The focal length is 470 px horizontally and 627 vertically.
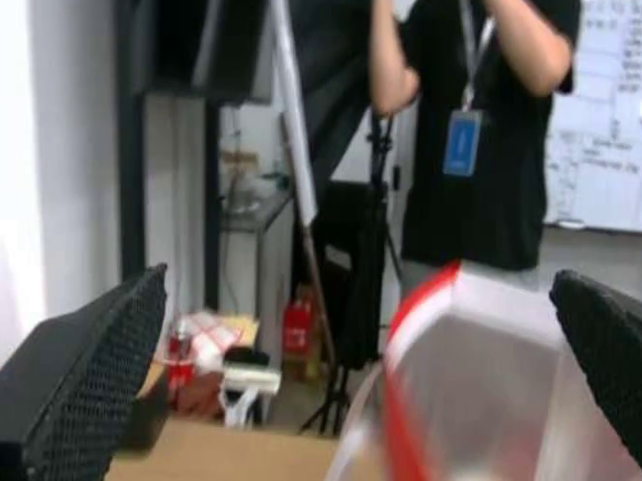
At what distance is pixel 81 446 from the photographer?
0.251 ft

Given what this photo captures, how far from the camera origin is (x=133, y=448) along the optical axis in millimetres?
615

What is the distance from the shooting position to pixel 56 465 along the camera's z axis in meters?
0.070

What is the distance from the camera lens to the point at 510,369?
1.194ft

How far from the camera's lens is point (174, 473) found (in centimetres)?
57.9

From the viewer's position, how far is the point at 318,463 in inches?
23.38

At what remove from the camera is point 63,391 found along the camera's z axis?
0.073m

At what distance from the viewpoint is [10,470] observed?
64mm

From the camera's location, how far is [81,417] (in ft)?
0.250

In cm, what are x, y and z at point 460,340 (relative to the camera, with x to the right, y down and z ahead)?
(10.9, 5.9, 36.2)

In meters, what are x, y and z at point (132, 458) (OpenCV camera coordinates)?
(-0.248, 0.216, 0.601)

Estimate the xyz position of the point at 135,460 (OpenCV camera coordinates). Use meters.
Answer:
(-0.243, 0.216, 0.597)

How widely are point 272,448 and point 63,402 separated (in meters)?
0.574
